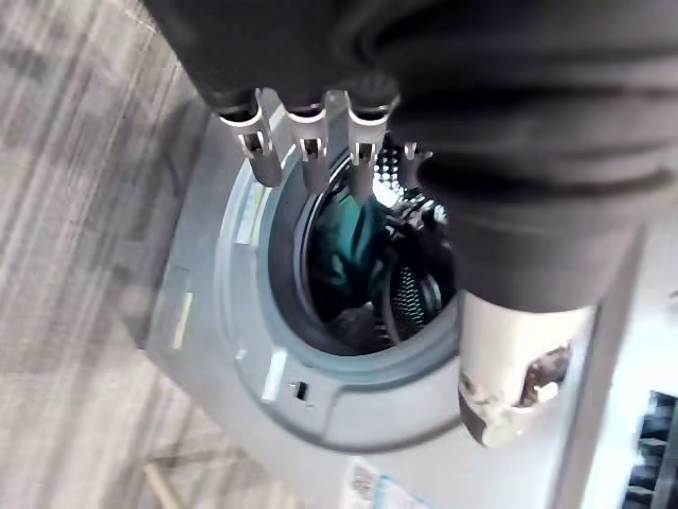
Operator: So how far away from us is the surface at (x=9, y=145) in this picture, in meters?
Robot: 0.423 m
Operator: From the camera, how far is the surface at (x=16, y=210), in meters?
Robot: 0.435 m
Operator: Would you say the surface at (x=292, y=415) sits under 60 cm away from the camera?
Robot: yes
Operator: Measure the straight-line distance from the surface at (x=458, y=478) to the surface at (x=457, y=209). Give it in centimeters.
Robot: 19.8 cm
